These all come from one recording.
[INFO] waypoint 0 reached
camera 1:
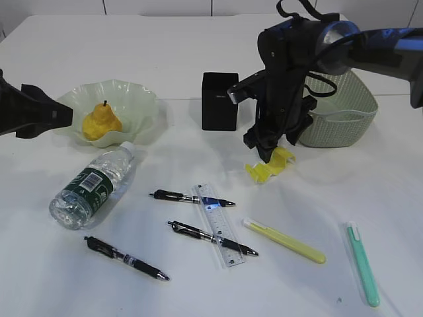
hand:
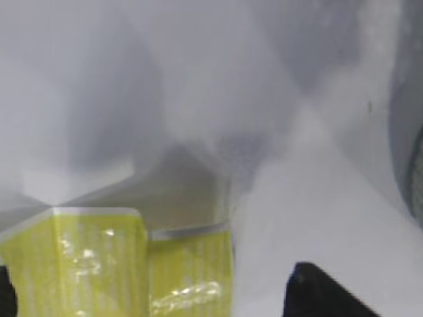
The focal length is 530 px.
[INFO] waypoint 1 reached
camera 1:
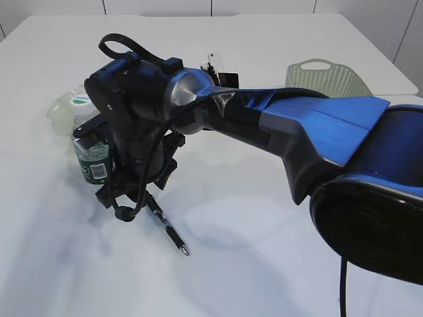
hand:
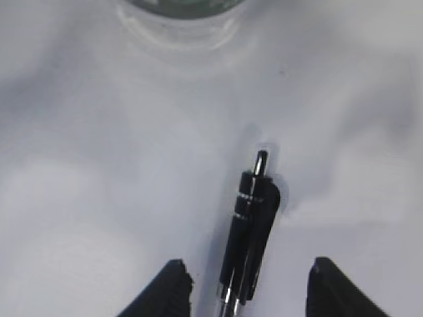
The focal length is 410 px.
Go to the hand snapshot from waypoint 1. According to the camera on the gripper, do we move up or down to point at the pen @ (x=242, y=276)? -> Down.
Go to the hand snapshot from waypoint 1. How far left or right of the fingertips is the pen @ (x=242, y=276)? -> Left: 0.001 m.
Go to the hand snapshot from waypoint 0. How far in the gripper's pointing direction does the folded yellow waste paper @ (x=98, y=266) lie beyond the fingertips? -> 0.026 m.
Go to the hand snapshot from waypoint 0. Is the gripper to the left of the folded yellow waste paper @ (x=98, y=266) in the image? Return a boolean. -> False
